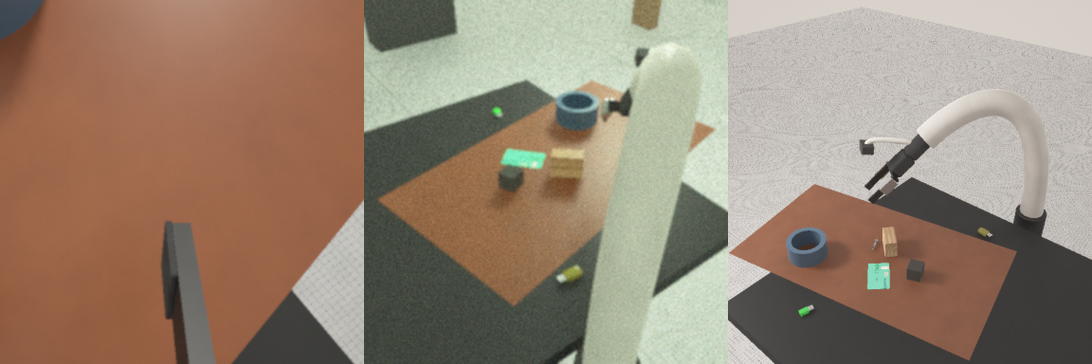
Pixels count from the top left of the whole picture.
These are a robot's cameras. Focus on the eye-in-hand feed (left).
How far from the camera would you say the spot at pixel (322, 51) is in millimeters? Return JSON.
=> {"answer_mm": 244}
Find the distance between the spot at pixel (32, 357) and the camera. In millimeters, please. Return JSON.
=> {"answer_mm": 204}
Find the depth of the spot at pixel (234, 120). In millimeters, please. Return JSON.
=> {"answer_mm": 234}
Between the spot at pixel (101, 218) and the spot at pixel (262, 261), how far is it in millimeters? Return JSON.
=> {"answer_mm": 92}
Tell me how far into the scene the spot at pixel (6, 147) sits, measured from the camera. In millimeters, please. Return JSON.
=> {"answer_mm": 224}
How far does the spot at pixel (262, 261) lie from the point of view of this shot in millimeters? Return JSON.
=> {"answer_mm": 221}
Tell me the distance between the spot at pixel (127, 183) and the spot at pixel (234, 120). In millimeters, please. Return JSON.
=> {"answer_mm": 71}
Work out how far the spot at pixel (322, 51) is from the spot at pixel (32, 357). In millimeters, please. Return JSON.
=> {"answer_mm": 238}
